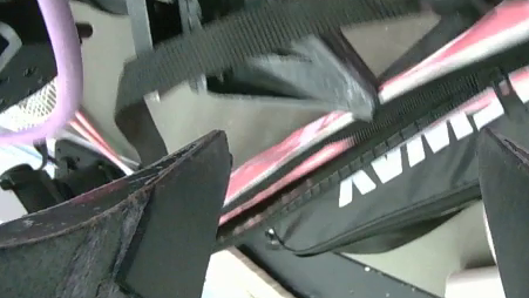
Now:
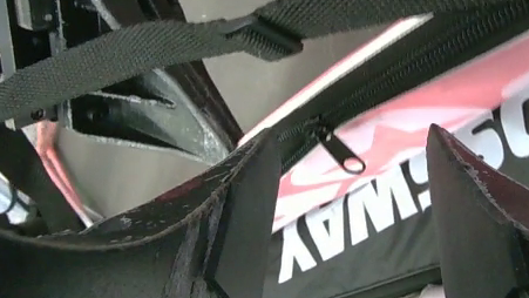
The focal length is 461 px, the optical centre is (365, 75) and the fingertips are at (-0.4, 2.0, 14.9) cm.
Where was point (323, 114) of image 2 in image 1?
[501, 63]
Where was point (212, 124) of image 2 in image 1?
[355, 76]
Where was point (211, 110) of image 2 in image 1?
[353, 63]
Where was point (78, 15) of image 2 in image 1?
out of view
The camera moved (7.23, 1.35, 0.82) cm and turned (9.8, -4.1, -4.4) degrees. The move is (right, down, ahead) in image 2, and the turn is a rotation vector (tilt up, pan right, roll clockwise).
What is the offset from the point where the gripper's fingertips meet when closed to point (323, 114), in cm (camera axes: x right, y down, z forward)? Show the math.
Same point in image 1: (501, 63)
Lens distortion: small
Corrected for the turn = (501, 63) rotated by (-9.8, 4.1, 4.4) degrees = (537, 155)
Disparity in x = 537 - 323 = 214 px
Pixels from centre = 537 - 365 = 172 px
Depth = (focal length * move right - pixels from centre * move ahead) / disparity = (461 * 7.23 - 172 * 0.82) / 214 = (3333.03 - 141.04) / 214 = 3191.99 / 214 = 14.9 cm
Right of the camera = (x - centre x) * depth / focal length = (323 - 365) * 14.9 / 461 = -1.4 cm
Down from the camera = (y - centre y) * depth / focal length = (114 - 75) * 14.9 / 461 = 1.3 cm
From the fingertips = (right, down, depth) - fingertips = (-1.4, 1.3, 14.9) - (-0.4, 2.0, 14.9) = (-1.0, -0.7, 0.0) cm
Between the fingers? maybe
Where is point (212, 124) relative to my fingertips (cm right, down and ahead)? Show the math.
Same point in image 1: (355, 76)
Lens distortion: small
Corrected for the turn = (355, 76) rotated by (-9.8, 4.1, 4.4) degrees = (385, 156)
Disparity in x = 385 - 212 = 173 px
Pixels from centre = 385 - 365 = 20 px
Depth = (focal length * move right - pixels from centre * move ahead) / disparity = (461 * 7.23 - 20 * 0.82) / 173 = (3333.03 - 16.4) / 173 = 3316.63 / 173 = 19.2 cm
Right of the camera = (x - centre x) * depth / focal length = (212 - 365) * 19.2 / 461 = -6.4 cm
Down from the camera = (y - centre y) * depth / focal length = (124 - 75) * 19.2 / 461 = 2.0 cm
From the fingertips = (right, down, depth) - fingertips = (-6.4, 2.0, 19.2) - (-0.4, 2.0, 14.9) = (-6.0, 0.0, 4.3) cm
Between the fingers? no
